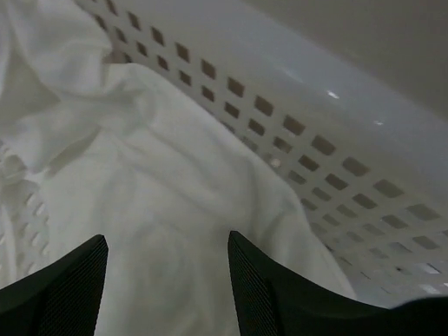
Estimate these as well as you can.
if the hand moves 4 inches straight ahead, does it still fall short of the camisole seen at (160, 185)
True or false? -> False
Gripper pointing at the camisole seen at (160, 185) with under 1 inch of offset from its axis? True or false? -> True
